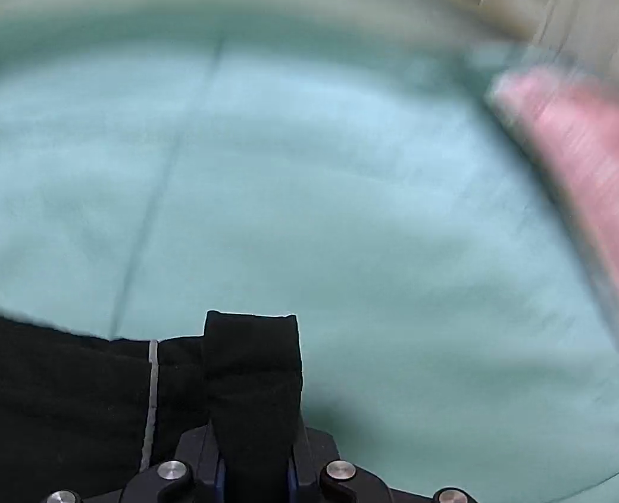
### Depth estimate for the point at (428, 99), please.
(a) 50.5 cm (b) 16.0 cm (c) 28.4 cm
(a)

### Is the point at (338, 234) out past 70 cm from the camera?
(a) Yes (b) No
(b)

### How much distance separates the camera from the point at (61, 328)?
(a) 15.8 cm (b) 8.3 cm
(a)

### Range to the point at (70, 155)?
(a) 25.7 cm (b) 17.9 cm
(a)

